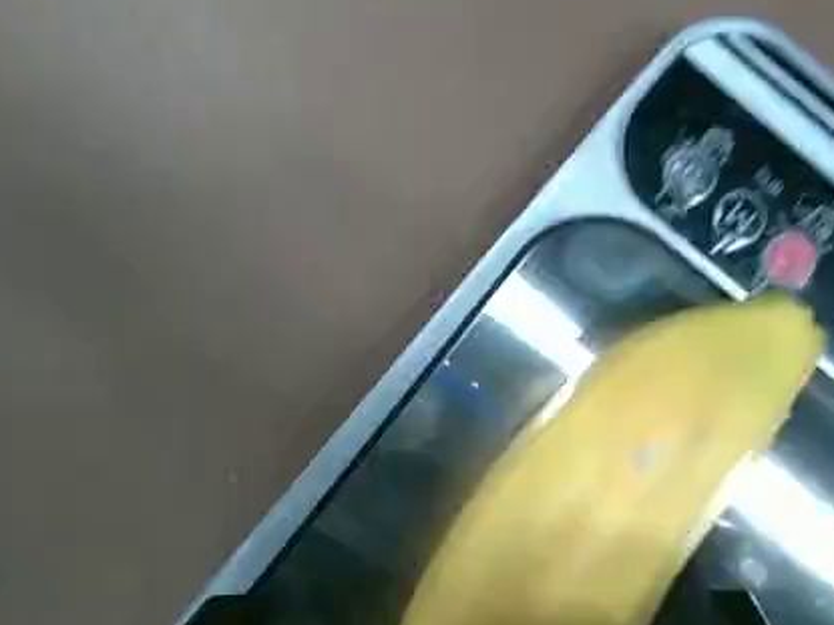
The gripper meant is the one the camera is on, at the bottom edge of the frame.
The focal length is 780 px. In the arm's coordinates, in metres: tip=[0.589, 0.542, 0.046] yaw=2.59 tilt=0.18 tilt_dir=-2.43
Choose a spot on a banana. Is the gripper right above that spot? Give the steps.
Banana: at (541, 587)
Spot straight below the gripper: (486, 597)
Error right in the image ≈ 0.010 m
Error up in the image ≈ 0.007 m
Image right, in the arm's axes = (cos(yaw), sin(yaw)) = (cos(2.59), sin(2.59)) = (-0.852, 0.524)
Image up, in the arm's axes = (-sin(yaw), cos(yaw)) = (-0.524, -0.852)
Move = error right × image right + error up × image up = 0.010 × (-0.852, 0.524) + 0.007 × (-0.524, -0.852) = (-0.012, -0.001) m
New position = tip + move = (0.589, 0.542) + (-0.012, -0.001) = (0.577, 0.541) m
Length of the move = √((-0.012)² + (-0.001)²) = 0.012 m
Lined up (within 0.02 m)? 0.012 < 0.02, so yes
